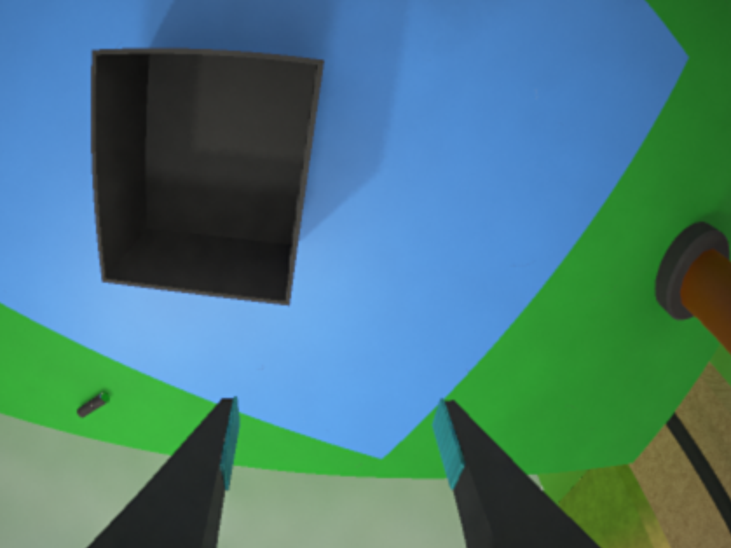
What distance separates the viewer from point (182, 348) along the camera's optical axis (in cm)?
28.7

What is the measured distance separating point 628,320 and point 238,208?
1.106 ft

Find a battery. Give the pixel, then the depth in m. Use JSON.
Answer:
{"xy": [93, 404], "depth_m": 0.296}

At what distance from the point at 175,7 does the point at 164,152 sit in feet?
0.28

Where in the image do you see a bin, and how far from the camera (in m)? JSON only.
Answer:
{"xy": [201, 168], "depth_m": 0.224}

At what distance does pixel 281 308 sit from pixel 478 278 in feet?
0.45

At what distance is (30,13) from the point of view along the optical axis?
0.16m

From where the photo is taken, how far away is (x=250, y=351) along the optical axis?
29.5 cm

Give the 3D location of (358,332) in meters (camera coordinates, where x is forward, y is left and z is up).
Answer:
(0.297, 0.005, -0.042)

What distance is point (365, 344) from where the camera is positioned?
0.30m

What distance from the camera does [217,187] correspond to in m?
0.23

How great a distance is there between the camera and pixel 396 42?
0.21 m

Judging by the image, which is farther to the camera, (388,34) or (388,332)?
(388,332)

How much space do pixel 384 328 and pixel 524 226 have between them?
0.399 feet

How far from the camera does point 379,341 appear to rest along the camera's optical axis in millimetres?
303

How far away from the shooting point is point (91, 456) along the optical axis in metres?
0.51

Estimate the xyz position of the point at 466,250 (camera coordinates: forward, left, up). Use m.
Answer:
(0.274, -0.068, 0.016)

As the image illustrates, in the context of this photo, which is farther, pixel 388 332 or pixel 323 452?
pixel 323 452
